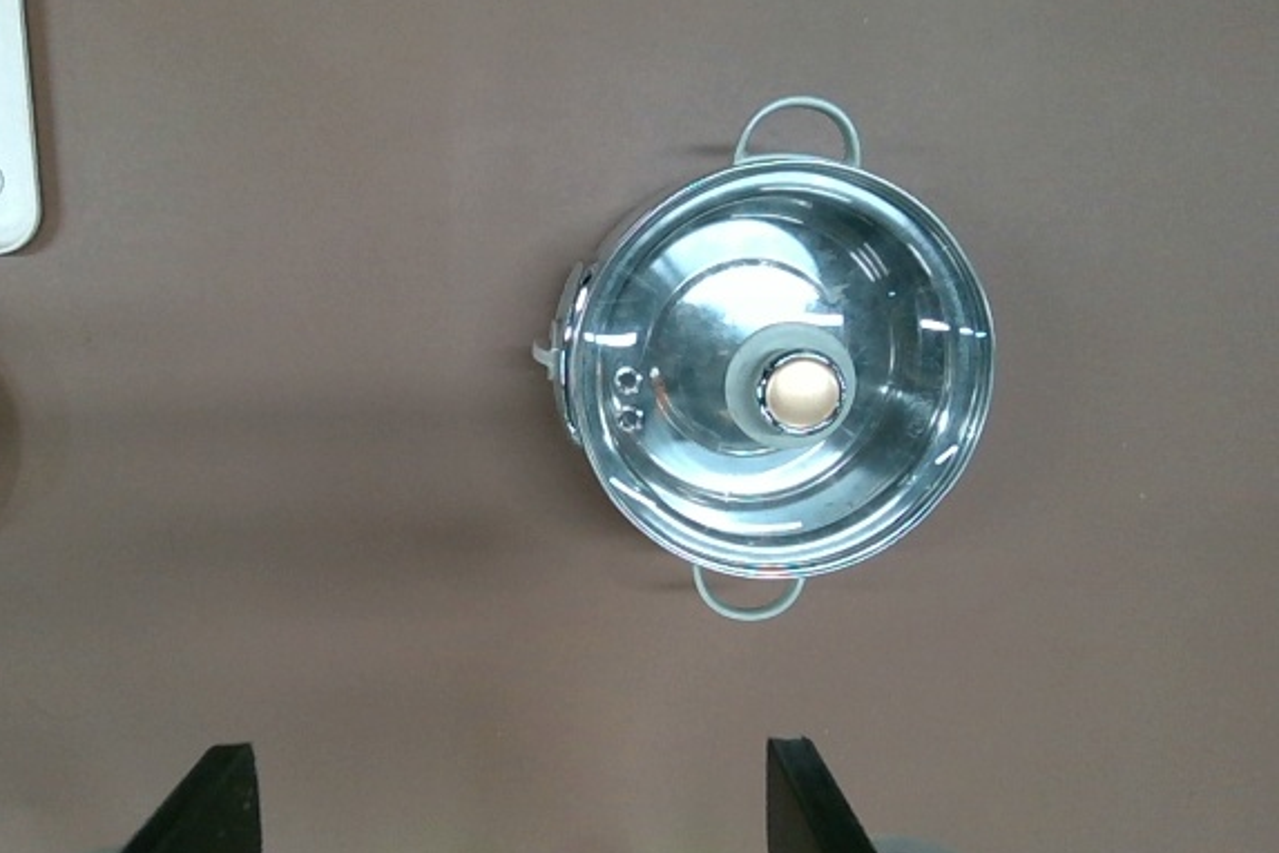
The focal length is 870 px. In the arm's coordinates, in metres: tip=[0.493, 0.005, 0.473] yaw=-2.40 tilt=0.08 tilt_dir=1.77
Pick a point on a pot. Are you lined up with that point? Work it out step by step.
Pot: at (766, 358)
Spot straight below the gripper: (571, 427)
Offset right in the picture ≈ 0.104 m
Offset up in the picture ≈ 0.046 m
Picture right, in the arm's axes = (cos(yaw), sin(yaw)) = (cos(-2.40), sin(-2.40)) = (-0.737, -0.675)
Picture up, in the arm's axes = (-sin(yaw), cos(yaw)) = (0.675, -0.737)
Move = offset right * picture right + offset up * picture up = 0.104 * (-0.737, -0.675) + 0.046 * (0.675, -0.737) = (-0.046, -0.104) m
Goal = tip + move = (0.493, 0.005) + (-0.046, -0.104) = (0.447, -0.099) m
Distance to move = sqrt((-0.046)^2 + (-0.104)^2) = 0.114 m
Lined up (within 0.02 m)? 0.114 >= 0.02, so no
